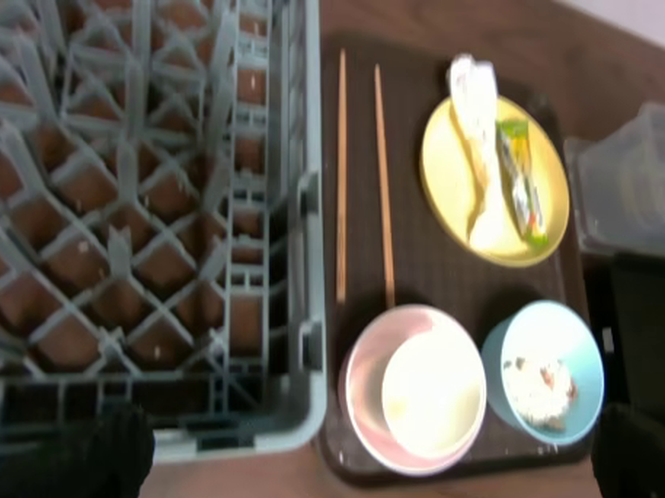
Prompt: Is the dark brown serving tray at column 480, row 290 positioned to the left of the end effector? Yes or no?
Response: no

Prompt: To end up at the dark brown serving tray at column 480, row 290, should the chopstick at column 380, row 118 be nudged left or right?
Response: right

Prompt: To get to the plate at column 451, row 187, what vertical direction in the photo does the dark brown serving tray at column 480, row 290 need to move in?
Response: up

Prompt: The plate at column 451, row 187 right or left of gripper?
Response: right

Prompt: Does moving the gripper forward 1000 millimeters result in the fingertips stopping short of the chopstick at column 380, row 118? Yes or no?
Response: no

